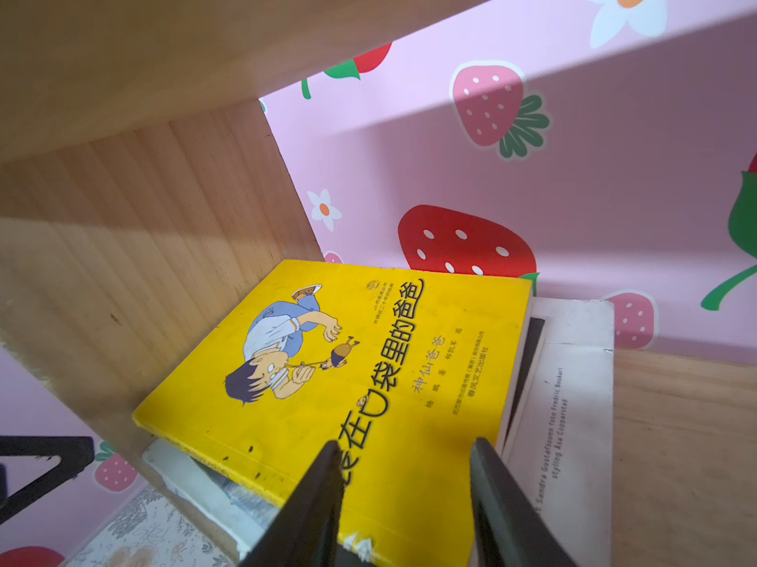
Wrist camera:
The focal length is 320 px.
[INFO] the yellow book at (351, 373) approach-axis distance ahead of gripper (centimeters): 6.8
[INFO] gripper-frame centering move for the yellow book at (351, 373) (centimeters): 2.7 left and 3.1 down
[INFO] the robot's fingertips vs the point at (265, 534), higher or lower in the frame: higher
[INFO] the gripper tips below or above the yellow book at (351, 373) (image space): below
